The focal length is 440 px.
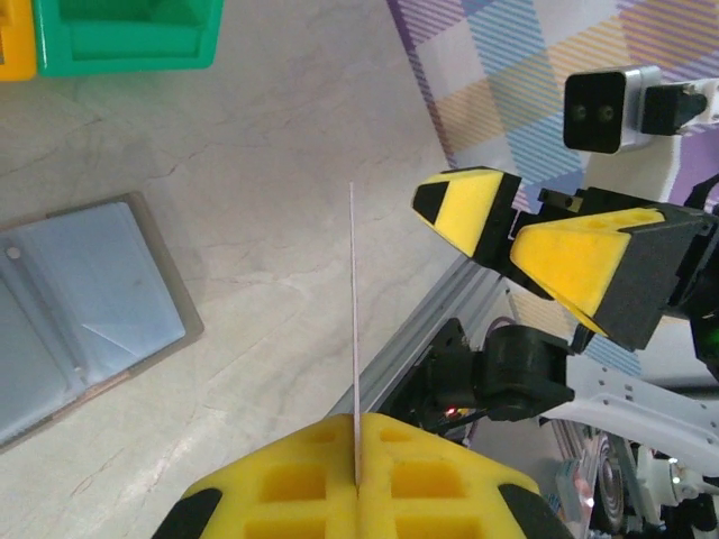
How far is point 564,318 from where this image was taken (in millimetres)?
741

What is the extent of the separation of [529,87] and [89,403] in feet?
2.15

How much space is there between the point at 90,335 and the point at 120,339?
0.055ft

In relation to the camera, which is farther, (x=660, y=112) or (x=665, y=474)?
(x=665, y=474)

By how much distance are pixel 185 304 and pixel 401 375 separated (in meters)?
0.26

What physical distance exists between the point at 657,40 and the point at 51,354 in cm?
69.9

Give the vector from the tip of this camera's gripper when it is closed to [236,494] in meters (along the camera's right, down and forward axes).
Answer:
(-0.017, -0.004, -0.032)

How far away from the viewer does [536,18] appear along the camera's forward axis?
59.6 cm

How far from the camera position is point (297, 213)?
405 mm

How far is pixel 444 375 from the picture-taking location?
0.48 m

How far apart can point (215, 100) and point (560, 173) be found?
51.7 cm

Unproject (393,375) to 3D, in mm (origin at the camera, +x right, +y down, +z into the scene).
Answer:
(43, 111, 470)

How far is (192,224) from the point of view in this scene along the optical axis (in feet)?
1.05

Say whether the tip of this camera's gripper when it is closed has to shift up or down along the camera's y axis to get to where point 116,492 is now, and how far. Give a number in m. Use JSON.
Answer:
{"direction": "down", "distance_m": 0.093}

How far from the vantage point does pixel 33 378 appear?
223 mm

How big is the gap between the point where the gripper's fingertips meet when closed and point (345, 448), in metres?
0.02

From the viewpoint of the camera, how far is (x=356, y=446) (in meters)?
0.07

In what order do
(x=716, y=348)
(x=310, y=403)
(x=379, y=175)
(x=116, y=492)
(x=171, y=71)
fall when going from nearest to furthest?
(x=116, y=492) → (x=716, y=348) → (x=171, y=71) → (x=310, y=403) → (x=379, y=175)

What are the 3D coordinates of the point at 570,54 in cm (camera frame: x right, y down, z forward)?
(29.4, -29.3, 59.1)

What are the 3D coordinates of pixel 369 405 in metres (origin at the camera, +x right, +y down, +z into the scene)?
(0.016, 0.133, 0.433)

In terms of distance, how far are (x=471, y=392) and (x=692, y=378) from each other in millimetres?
444

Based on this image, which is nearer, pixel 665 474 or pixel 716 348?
pixel 716 348

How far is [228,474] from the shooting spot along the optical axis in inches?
2.61

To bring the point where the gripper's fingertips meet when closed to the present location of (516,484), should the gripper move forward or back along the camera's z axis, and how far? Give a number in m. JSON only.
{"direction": "back", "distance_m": 0.031}

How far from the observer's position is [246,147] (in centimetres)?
37.4

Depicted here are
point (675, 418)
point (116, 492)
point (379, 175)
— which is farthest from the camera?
point (379, 175)
